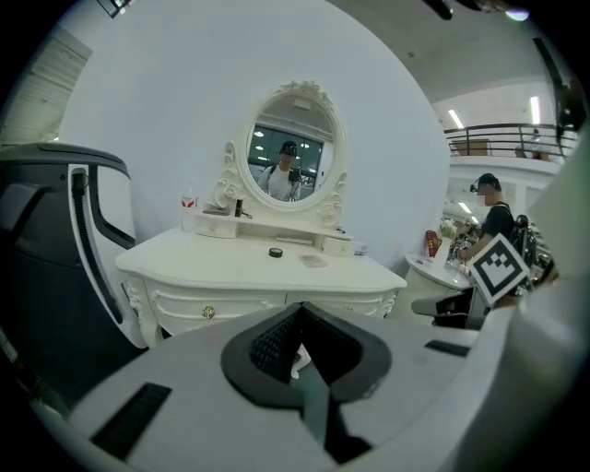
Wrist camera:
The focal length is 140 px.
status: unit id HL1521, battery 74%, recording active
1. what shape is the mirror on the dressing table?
it's an oval.
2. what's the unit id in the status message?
HL1521
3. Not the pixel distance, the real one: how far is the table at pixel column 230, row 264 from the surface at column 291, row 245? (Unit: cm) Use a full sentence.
The Euclidean distance from the table at pixel column 230, row 264 to the surface at column 291, row 245 measures 30.6 centimeters.
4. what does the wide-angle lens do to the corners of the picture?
they're dark, with heavy vignetting
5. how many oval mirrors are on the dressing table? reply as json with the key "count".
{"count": 1}
